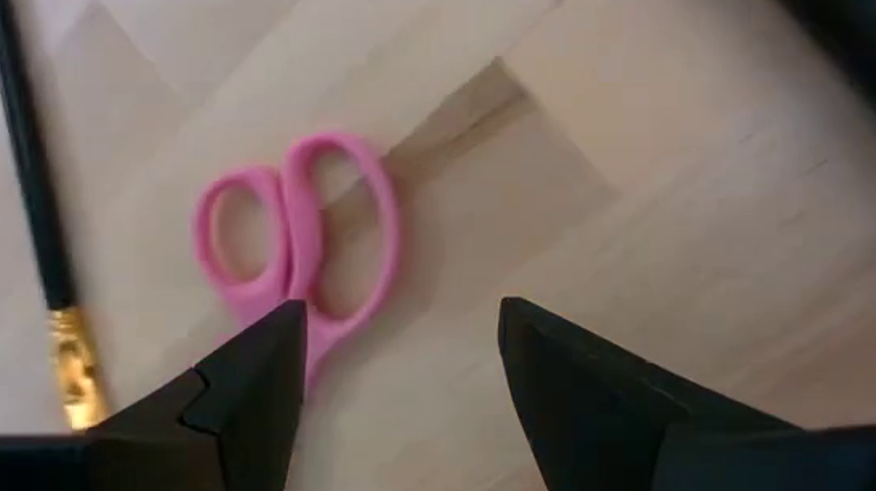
Q: Compute the displacement from the fingertips to the dark-handled brush @ 23,162 in the end-effector frame. Measure in cm.
A: Left 12.0cm, up 2.0cm, forward 6.7cm
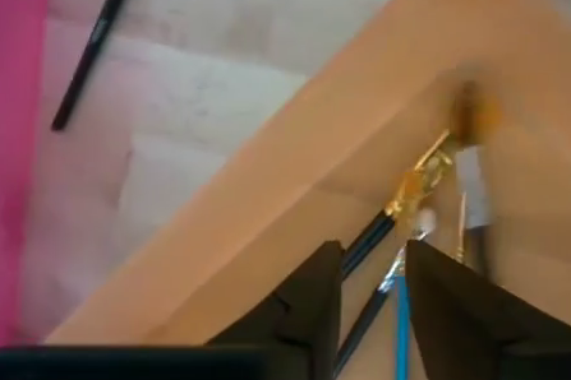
Q: Compute the displacement from the fingertips to the orange tray @ 538,142 in the end-effector frame. Measure in cm.
A: Right 6.6cm, up 1.7cm, forward 5.6cm
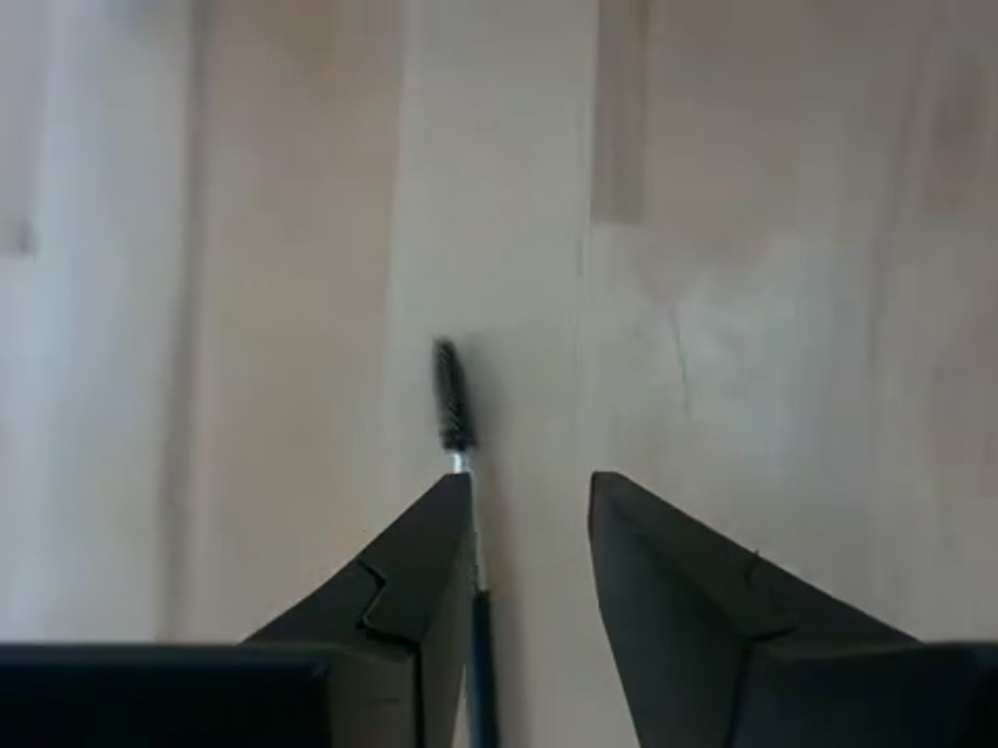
Q: Compute the displacement from the fingertips to the thin brush @ 454,399 in the end-effector frame. Measure in cm.
A: Left 1.4cm, up 0.0cm, forward 4.2cm
